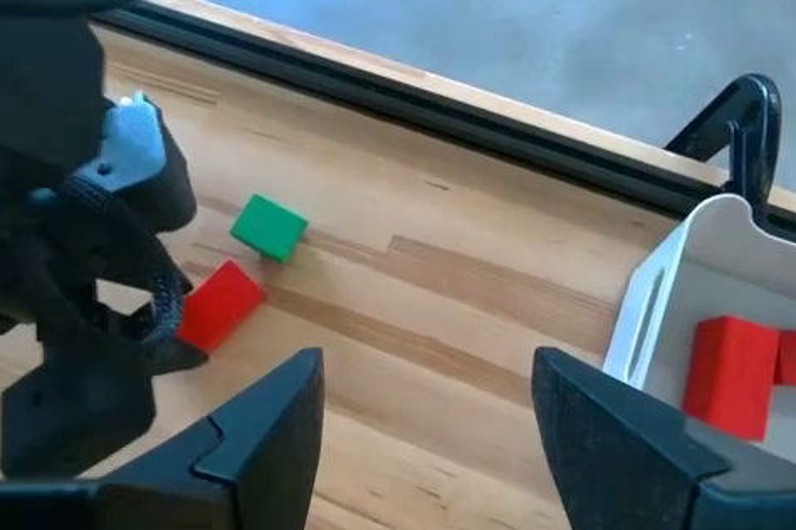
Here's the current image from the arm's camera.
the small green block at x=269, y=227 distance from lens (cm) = 32.7
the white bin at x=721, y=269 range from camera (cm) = 32.5
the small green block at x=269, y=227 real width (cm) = 3.8
